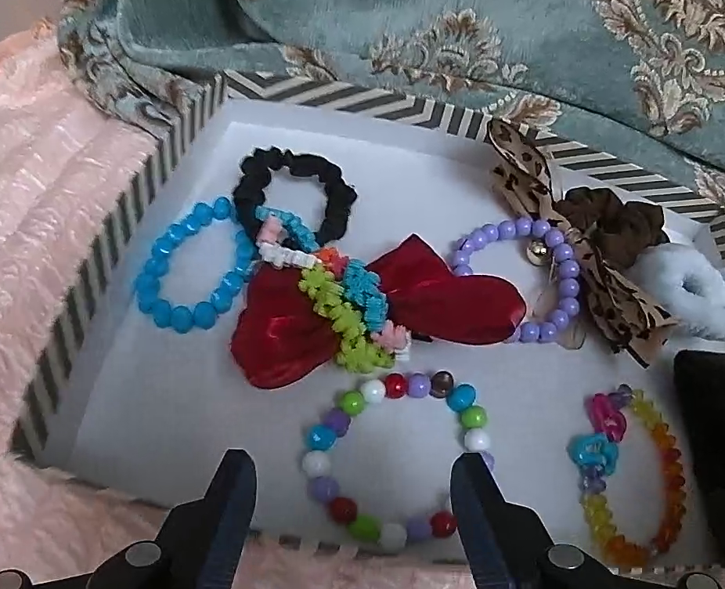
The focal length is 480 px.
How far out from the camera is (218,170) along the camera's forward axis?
241 mm

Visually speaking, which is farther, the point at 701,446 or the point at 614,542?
the point at 701,446

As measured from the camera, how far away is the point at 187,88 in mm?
277

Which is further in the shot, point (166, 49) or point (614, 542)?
point (166, 49)

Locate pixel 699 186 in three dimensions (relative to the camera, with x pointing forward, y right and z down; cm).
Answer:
(30.8, 26.4, -9.3)

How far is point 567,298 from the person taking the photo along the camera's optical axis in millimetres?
207

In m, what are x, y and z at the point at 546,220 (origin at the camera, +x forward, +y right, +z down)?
(0.235, 0.094, -0.040)

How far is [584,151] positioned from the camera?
0.836 feet

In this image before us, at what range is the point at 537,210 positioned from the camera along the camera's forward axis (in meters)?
0.236

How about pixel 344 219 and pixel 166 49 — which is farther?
pixel 166 49

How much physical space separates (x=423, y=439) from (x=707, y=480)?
13.7 centimetres

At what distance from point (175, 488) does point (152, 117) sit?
22.1 cm

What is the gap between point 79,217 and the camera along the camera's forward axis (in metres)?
0.204

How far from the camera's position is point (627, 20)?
0.269m

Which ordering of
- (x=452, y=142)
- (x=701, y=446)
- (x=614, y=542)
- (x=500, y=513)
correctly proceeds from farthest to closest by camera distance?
(x=452, y=142), (x=701, y=446), (x=614, y=542), (x=500, y=513)

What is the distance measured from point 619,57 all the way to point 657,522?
301 millimetres

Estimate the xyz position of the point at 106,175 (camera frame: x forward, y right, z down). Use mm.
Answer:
(230, -137, -68)

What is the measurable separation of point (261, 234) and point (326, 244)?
0.127ft

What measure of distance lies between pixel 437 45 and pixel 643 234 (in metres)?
0.187

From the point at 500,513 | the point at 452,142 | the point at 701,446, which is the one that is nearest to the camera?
the point at 500,513

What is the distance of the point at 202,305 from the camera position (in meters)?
0.181

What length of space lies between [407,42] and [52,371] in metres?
0.292

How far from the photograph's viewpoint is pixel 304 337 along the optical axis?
0.531 feet
